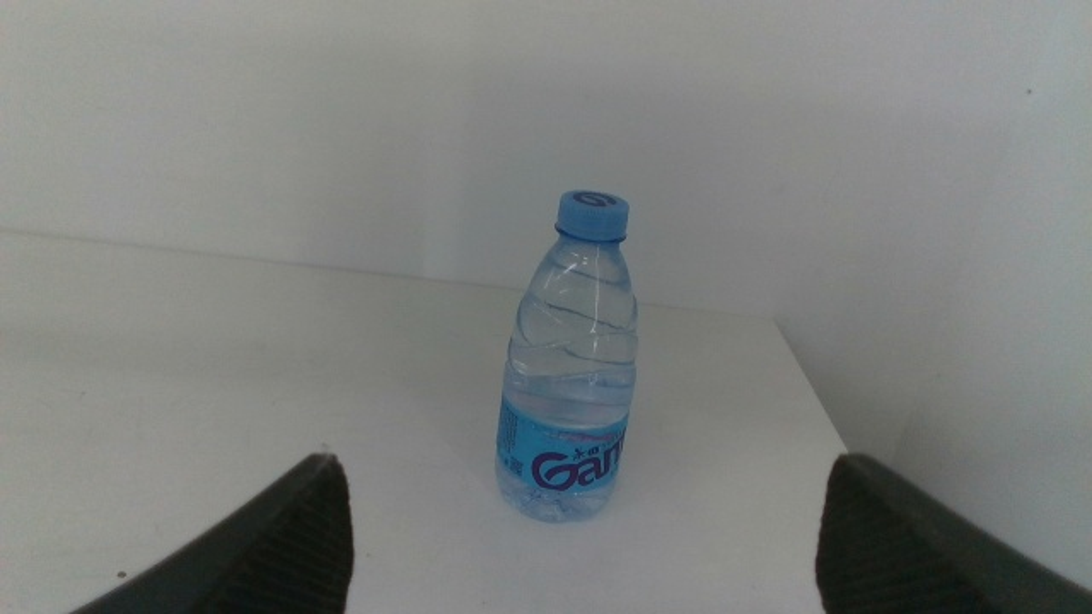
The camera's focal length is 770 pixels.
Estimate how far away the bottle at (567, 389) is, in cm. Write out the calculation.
Real size: about 16.4 cm
Edge pixels: (551, 521), (592, 193)
Apparent size = sqrt((592 - 551)^2 + (521 - 193)^2) = 331 px
Distance from the camera = focal length * real size / apparent size = 770 * 16.4 / 331 = 38.2 cm
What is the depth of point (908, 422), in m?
0.691
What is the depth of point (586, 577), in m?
0.363
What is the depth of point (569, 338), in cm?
35.0
